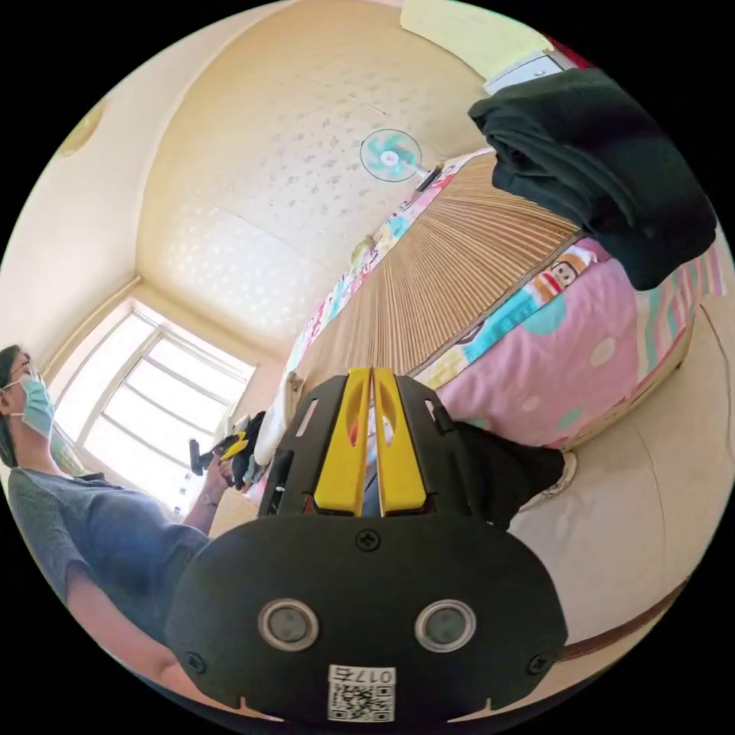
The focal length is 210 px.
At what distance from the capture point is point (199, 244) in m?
1.336

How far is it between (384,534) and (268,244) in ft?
6.185

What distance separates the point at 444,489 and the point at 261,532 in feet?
0.182

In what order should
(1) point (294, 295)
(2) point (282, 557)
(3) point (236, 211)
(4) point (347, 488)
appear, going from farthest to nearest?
(1) point (294, 295) → (3) point (236, 211) → (4) point (347, 488) → (2) point (282, 557)

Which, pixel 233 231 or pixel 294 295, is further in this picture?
pixel 294 295

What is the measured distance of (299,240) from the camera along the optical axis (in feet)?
4.508

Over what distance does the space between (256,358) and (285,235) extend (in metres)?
1.381

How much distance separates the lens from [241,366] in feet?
7.092

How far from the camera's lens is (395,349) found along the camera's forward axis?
0.442 metres

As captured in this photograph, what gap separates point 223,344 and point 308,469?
253.9 cm

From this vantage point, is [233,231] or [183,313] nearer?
[233,231]

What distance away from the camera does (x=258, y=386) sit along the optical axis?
211.0cm

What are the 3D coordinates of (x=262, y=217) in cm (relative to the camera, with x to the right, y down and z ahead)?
(-75.8, -115.6, 121.8)

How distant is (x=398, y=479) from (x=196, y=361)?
2694 millimetres

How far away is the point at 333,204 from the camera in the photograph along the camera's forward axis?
1157 mm

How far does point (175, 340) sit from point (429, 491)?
2.862 metres

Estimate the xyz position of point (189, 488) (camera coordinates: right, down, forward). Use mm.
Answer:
(-1535, 995, 1330)

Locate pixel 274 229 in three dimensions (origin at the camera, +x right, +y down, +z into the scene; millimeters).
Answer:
(-677, -1083, 1302)

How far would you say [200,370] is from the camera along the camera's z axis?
1952 mm

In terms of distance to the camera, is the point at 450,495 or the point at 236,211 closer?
the point at 450,495

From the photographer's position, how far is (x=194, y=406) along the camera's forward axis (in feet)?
5.802

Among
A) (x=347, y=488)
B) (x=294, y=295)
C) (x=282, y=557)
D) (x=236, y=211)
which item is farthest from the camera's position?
(x=294, y=295)

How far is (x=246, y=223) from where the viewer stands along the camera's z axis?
124.8 centimetres
